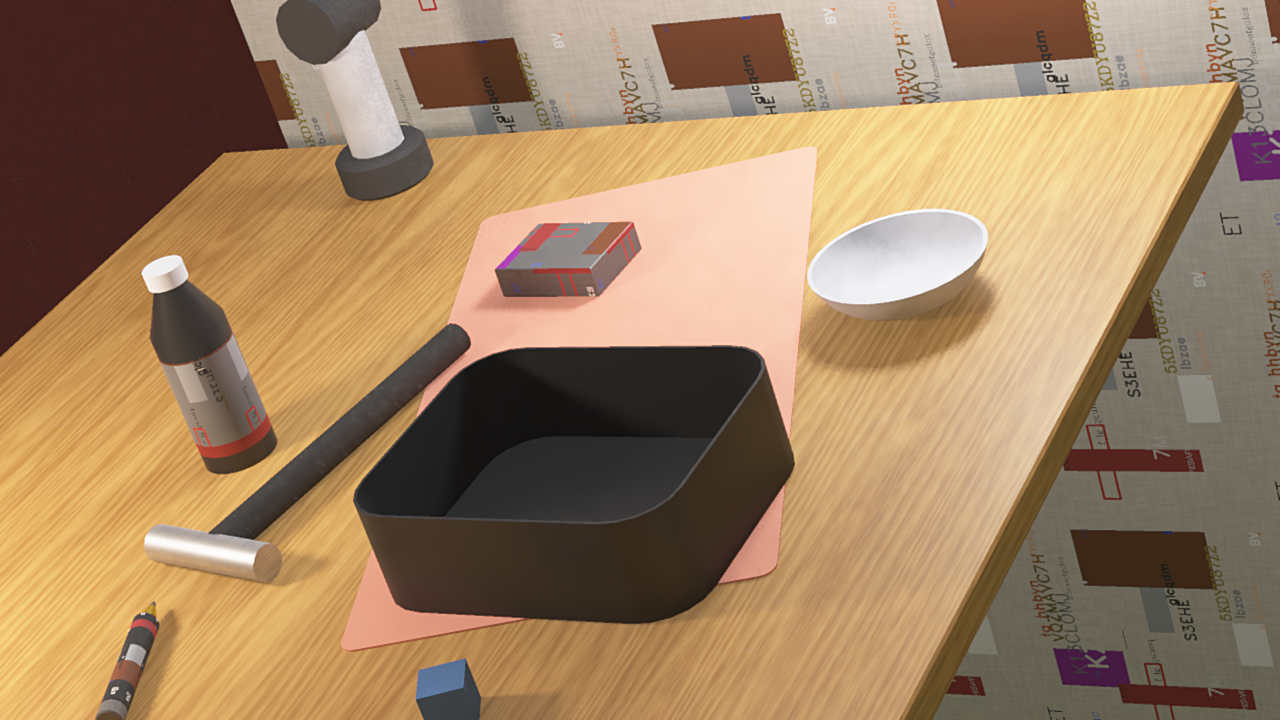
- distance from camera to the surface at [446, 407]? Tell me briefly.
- I'd say 1.76 m.
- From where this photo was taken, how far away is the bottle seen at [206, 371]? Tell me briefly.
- 1.87 m, roughly.
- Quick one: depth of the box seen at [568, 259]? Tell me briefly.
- Approximately 1.99 m.
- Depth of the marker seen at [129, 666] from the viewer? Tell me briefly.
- Estimated at 1.68 m.
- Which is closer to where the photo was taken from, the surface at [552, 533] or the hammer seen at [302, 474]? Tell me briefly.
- Closer: the surface at [552, 533]
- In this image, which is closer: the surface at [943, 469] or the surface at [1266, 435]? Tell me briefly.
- The surface at [943, 469] is closest.
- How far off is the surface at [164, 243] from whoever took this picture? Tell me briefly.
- Somewhere near 2.33 m.
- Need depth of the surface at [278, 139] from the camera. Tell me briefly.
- Close to 4.71 m.
